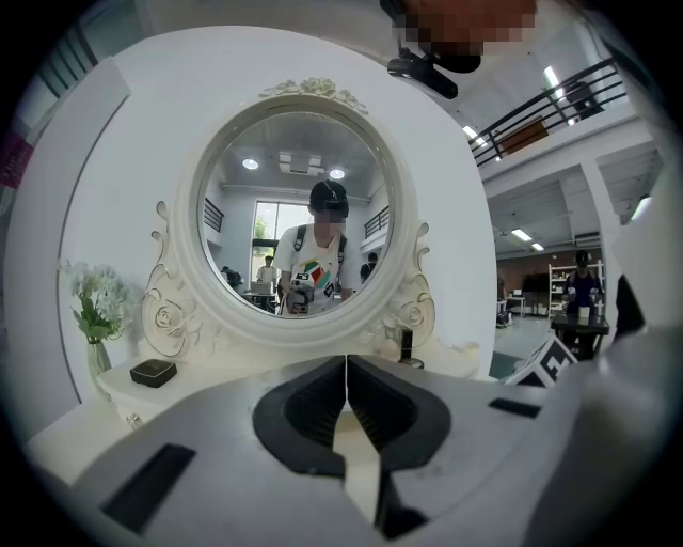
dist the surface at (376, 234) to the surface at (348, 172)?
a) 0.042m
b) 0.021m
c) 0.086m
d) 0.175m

d

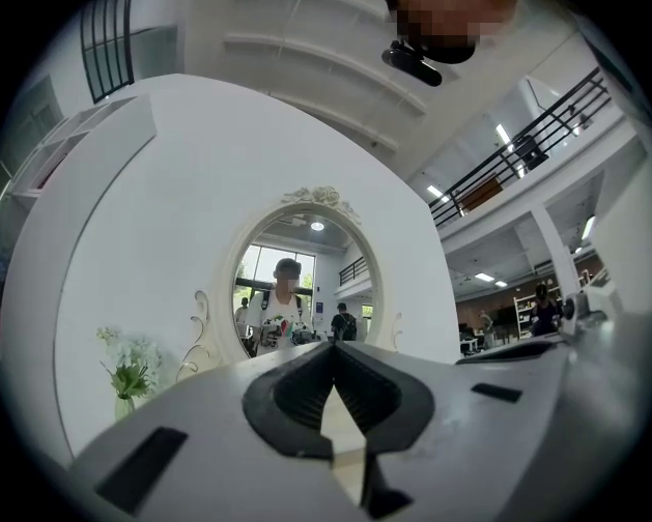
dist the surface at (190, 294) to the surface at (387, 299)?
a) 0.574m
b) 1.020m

a

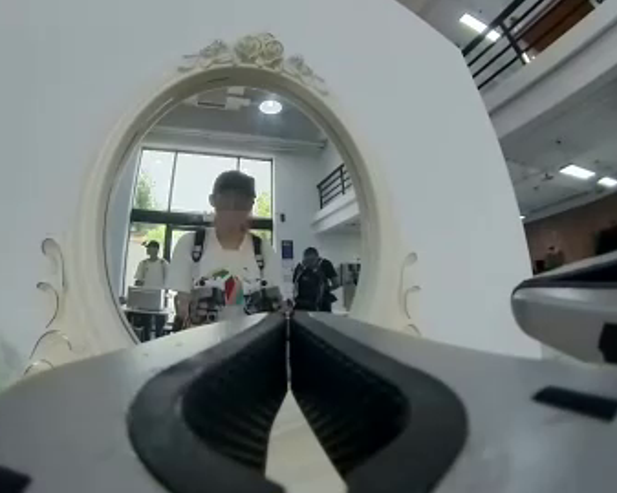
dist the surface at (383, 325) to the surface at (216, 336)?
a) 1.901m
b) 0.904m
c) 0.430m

c

